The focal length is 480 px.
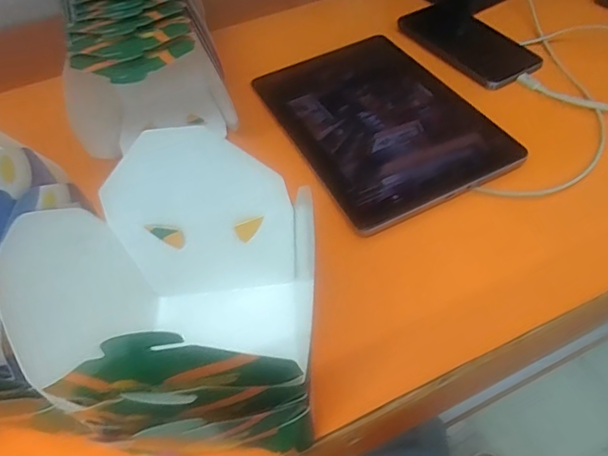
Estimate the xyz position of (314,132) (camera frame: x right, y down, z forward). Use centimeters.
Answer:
(1.0, -9.0, 45.3)

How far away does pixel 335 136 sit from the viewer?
444 mm

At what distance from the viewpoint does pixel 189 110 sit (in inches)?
19.42

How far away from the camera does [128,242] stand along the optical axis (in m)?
0.279

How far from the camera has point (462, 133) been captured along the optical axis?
0.421m

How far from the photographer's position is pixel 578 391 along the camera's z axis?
105.2 centimetres

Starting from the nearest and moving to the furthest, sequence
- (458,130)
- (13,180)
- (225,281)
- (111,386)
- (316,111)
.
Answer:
(111,386) → (13,180) → (225,281) → (458,130) → (316,111)

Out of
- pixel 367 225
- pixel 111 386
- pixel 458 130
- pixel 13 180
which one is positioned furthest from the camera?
pixel 458 130

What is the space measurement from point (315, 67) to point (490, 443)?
912 mm

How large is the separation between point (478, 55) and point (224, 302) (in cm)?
46.3

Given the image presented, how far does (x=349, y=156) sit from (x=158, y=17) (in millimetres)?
196

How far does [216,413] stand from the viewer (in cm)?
20.4

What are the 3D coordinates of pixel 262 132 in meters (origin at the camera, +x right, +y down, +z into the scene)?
(-0.040, -0.095, 0.481)

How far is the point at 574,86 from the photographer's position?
0.458 m

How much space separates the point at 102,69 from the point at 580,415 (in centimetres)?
116.0

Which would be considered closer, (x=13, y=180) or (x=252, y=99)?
(x=13, y=180)

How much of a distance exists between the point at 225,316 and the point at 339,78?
11.46 inches

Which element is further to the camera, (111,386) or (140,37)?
(140,37)

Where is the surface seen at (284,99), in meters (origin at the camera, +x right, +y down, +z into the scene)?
(-0.019, -0.128, 0.484)

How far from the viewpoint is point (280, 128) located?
0.477 m

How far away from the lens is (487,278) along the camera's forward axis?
0.582m

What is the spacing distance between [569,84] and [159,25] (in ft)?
1.274

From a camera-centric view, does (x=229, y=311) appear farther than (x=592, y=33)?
No
